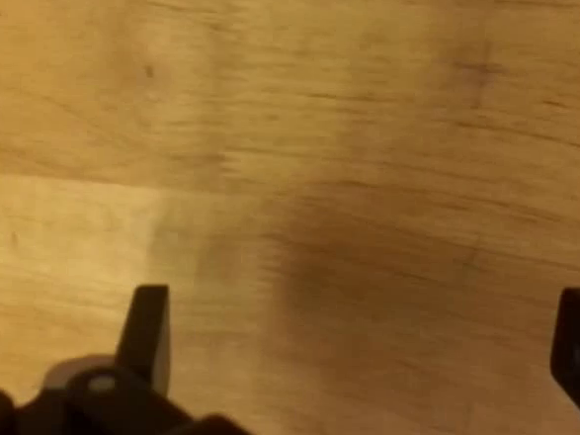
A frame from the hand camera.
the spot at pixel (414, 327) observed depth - 21.3 centimeters
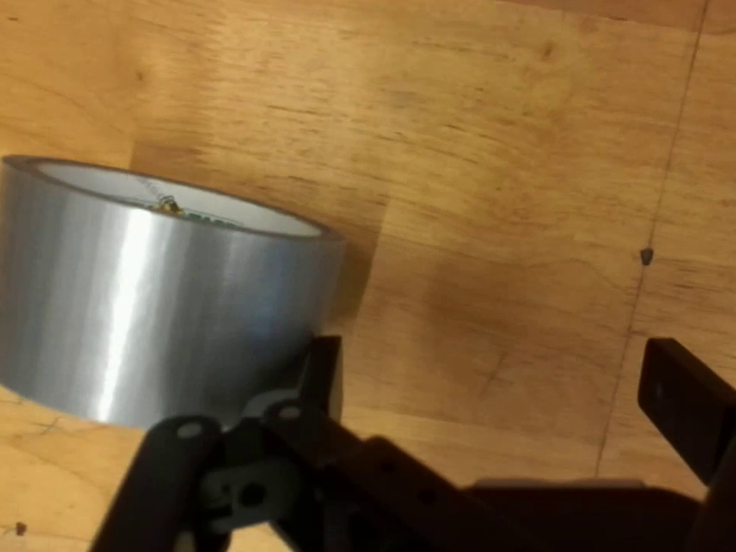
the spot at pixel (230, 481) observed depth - 11.1 centimeters
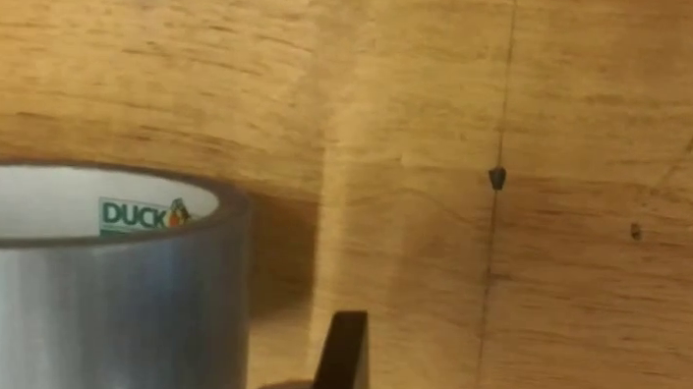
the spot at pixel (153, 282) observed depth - 13.7 centimeters
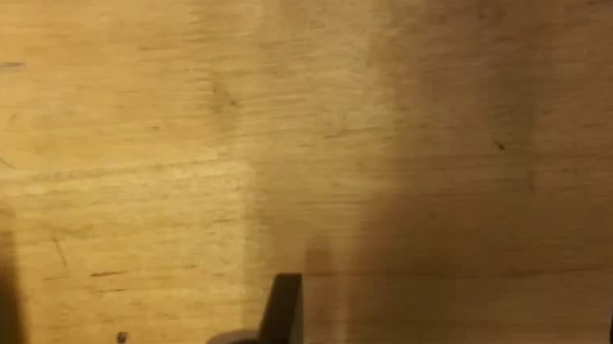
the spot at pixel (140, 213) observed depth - 21.2 centimeters
